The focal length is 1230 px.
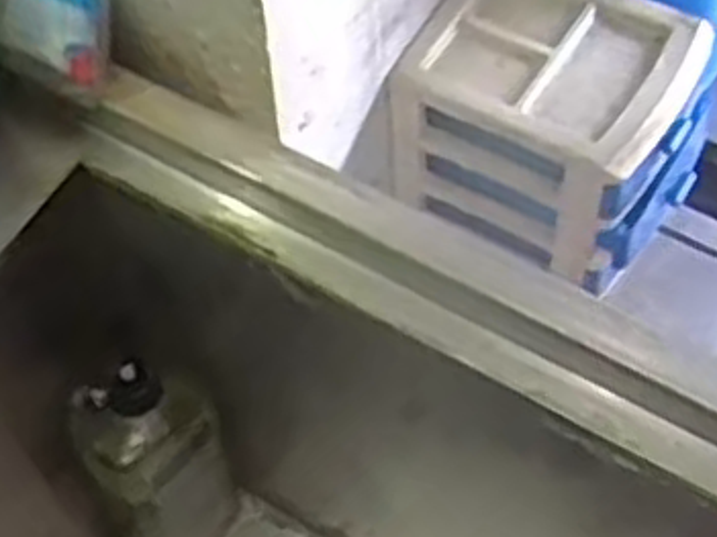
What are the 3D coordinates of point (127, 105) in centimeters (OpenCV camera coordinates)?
(-12.4, -8.7, 66.5)

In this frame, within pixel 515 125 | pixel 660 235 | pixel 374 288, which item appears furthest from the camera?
pixel 660 235

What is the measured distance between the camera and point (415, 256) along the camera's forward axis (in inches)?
24.24

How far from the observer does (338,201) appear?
632mm

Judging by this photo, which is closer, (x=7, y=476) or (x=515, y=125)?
(x=515, y=125)

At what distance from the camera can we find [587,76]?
0.80 metres

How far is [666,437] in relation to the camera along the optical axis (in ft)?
1.90

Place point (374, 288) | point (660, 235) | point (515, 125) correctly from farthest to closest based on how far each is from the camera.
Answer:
point (660, 235) → point (515, 125) → point (374, 288)

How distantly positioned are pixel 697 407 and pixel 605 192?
24.2cm

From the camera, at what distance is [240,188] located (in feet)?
2.15

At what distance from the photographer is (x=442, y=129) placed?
827 millimetres

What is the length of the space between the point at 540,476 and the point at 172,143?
1.436 feet

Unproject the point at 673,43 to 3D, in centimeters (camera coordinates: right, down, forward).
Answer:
(20.4, -14.4, 81.4)

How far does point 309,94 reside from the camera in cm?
71.0

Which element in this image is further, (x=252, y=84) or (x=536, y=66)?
(x=536, y=66)

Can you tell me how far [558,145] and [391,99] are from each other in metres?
0.13

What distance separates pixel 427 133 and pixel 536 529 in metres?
0.34

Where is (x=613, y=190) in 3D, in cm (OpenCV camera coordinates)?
(15.9, -4.8, 77.7)

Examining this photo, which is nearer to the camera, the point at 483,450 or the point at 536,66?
the point at 536,66

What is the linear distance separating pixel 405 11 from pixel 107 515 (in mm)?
457

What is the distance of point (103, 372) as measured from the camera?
784 millimetres

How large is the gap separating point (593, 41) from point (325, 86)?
199 millimetres

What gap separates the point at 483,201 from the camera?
86.3cm
